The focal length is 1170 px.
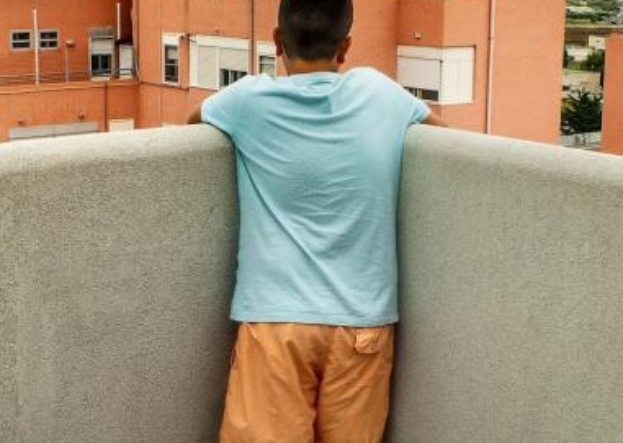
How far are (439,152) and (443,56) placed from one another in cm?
2222

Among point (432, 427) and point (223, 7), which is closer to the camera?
point (432, 427)

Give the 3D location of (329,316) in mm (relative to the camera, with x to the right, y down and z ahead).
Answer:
(46, 240, 2970)

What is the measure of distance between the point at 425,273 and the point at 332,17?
729 mm

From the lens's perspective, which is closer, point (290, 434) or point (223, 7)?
point (290, 434)

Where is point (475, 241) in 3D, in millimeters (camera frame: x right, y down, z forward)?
(400, 48, 2859)

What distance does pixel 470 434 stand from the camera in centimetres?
294

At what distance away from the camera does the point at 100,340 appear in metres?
2.89

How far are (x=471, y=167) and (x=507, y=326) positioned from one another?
15.5 inches

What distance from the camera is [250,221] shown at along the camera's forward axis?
303cm

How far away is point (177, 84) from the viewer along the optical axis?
28.4m

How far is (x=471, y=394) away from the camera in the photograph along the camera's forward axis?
2916 mm

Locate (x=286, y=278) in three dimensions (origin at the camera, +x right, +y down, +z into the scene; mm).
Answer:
(-62, 145, 2987)

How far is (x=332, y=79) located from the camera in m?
3.02

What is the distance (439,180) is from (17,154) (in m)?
1.03

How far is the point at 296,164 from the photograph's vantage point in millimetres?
2971

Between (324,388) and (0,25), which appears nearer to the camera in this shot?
(324,388)

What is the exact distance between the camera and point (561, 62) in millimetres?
27848

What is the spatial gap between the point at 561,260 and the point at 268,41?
23.0m

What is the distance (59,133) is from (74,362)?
25.6 metres

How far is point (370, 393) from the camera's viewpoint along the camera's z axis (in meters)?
3.07
